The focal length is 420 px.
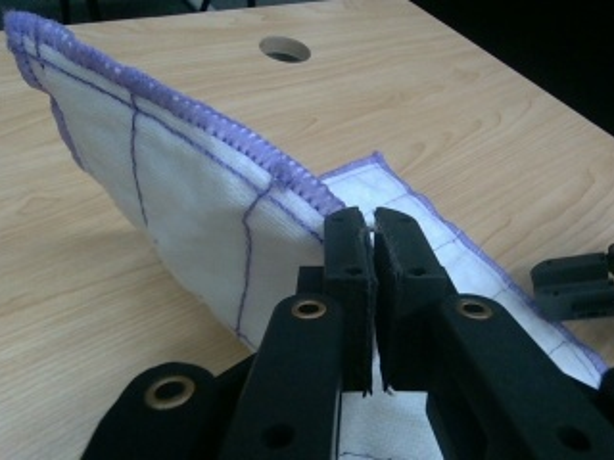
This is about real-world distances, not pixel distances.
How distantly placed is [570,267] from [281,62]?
29.5 cm

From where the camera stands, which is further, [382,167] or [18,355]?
[382,167]

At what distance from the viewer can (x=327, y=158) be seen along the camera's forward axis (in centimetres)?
31.0

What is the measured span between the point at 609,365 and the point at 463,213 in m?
0.128

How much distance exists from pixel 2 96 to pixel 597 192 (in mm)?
466

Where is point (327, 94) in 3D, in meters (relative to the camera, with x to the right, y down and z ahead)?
(0.018, -0.119, 0.367)

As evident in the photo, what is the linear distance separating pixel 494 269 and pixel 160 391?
24.9cm

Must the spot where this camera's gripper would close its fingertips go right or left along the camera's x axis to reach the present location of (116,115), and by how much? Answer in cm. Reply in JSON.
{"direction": "left", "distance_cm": 7.7}

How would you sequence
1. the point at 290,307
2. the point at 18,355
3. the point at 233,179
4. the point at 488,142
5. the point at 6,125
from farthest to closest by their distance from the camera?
the point at 488,142 > the point at 6,125 > the point at 18,355 > the point at 233,179 > the point at 290,307

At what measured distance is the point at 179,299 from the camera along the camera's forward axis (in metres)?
0.216

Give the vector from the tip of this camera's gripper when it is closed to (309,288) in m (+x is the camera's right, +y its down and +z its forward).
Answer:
(-0.015, 0.005, -0.025)

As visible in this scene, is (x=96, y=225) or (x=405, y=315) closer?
(x=405, y=315)

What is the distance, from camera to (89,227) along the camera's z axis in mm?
236

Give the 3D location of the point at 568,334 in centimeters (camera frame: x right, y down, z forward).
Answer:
(15.6, 6.2, 23.8)

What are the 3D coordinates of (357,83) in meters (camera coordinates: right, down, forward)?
(0.048, -0.138, 0.390)

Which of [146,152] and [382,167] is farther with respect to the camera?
[382,167]

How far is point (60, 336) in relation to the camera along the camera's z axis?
7.67 inches

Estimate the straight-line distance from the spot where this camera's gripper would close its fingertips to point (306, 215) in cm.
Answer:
2.1

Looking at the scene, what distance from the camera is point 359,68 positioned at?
40.8cm

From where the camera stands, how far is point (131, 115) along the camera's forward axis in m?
0.134

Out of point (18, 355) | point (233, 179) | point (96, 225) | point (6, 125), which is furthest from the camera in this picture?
point (6, 125)

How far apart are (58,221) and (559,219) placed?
1.121 ft

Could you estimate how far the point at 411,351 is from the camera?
0.079 meters

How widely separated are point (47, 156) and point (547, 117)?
1.451ft

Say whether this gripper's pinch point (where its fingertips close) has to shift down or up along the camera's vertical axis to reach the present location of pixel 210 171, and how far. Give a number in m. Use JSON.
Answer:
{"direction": "up", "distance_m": 0.026}

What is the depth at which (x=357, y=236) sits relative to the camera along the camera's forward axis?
0.096m

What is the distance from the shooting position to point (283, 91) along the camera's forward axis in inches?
14.05
